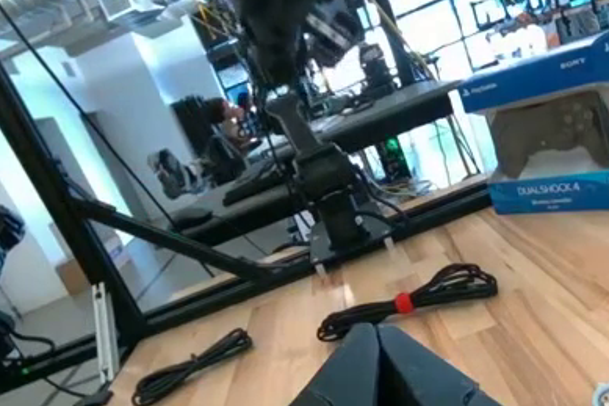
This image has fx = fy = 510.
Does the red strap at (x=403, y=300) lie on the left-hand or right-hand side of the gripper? right
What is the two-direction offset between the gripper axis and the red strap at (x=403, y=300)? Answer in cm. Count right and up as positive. 6.5, -17.4
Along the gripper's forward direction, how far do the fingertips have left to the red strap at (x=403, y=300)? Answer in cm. 38.6
